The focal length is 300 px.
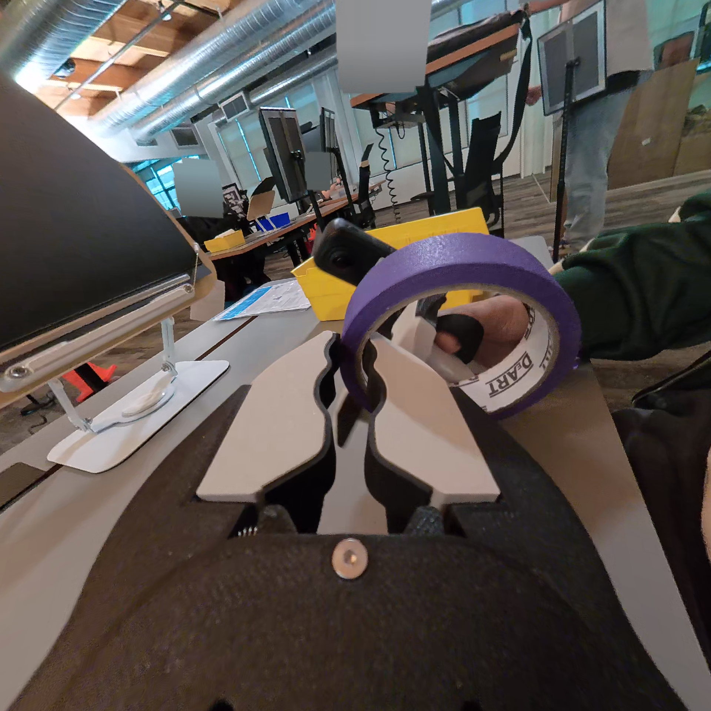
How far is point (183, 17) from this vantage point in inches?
154.13

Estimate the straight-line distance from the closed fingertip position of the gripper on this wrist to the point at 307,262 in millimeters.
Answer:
426

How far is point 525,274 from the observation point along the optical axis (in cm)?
9.5

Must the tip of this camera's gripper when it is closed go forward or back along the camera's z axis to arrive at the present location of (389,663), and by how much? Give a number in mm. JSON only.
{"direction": "back", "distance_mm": 105}

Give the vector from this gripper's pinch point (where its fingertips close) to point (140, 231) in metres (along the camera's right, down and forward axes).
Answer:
(-0.281, -0.154, 0.248)

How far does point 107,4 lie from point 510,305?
12.902 feet

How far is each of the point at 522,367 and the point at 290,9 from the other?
5.590 m

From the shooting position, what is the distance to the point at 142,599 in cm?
4.6

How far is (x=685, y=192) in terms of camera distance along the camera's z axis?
262.9cm

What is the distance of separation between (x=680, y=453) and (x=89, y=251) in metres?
0.614

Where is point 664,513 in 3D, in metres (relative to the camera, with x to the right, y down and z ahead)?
(0.215, 0.110, 0.208)

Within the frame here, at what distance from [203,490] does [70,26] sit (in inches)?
165.81

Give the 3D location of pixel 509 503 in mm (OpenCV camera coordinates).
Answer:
(32, 31, 62)

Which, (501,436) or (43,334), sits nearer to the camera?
(501,436)

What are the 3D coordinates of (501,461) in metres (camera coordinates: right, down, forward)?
(0.035, 0.025, 0.070)

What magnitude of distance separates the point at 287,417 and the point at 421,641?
5.5 cm

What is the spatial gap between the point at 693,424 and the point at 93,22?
4247 millimetres

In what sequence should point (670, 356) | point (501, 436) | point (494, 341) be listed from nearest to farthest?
point (501, 436)
point (494, 341)
point (670, 356)

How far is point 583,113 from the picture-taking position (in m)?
1.501

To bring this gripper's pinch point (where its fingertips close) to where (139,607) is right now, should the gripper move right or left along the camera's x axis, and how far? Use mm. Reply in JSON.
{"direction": "left", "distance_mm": 31}

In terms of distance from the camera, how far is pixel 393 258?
0.113 meters

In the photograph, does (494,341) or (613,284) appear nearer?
(494,341)

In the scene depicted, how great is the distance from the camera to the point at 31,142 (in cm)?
34.8

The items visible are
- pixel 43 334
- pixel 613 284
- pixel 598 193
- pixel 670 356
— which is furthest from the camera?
pixel 598 193

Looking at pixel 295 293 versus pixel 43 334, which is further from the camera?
pixel 295 293

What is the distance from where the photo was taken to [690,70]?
2686mm

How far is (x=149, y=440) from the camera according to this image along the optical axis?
1.240 feet
